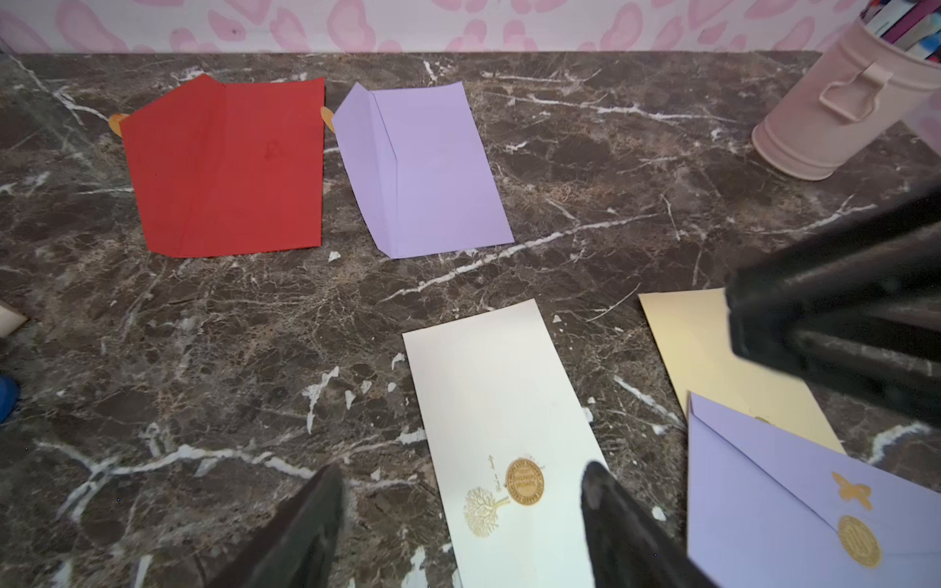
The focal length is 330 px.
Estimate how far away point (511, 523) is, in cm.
20.1
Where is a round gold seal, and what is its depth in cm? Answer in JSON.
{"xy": [523, 480], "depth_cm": 21.1}
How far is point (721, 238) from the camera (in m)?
0.317
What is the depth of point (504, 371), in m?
0.242
